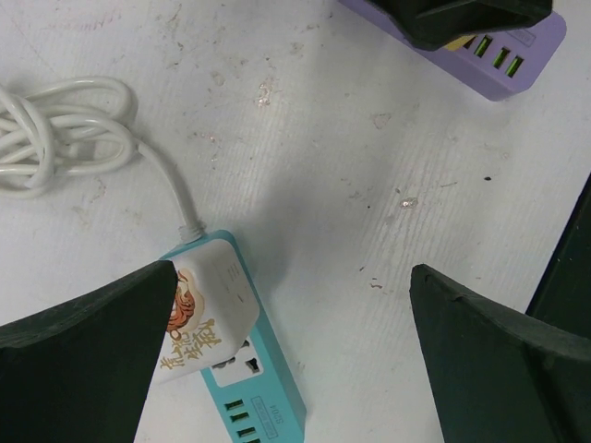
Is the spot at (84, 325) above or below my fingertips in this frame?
below
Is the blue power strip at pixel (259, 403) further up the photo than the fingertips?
no
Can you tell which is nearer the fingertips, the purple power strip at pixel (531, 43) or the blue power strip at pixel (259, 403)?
blue power strip
